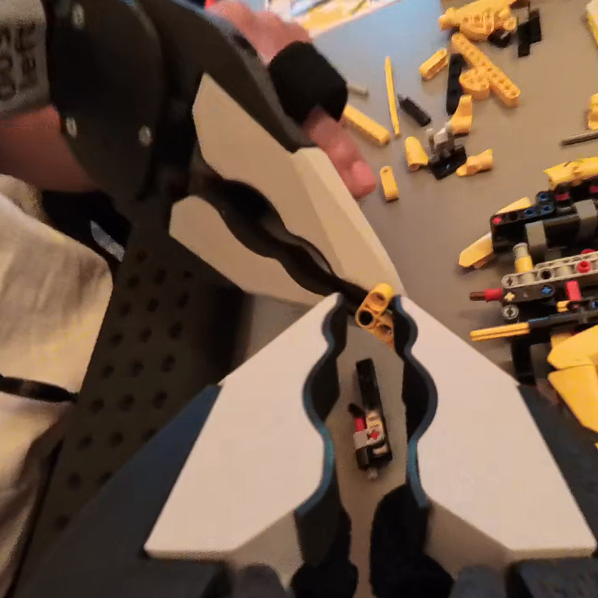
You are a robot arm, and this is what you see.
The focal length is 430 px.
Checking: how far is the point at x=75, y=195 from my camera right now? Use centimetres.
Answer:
47.5 cm
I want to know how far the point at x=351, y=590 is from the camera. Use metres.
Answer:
0.177 m
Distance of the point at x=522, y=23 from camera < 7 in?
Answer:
no
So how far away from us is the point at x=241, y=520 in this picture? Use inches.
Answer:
2.6 in
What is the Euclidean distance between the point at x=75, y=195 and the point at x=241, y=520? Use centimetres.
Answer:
47.0 cm
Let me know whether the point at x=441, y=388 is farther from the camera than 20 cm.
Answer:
no
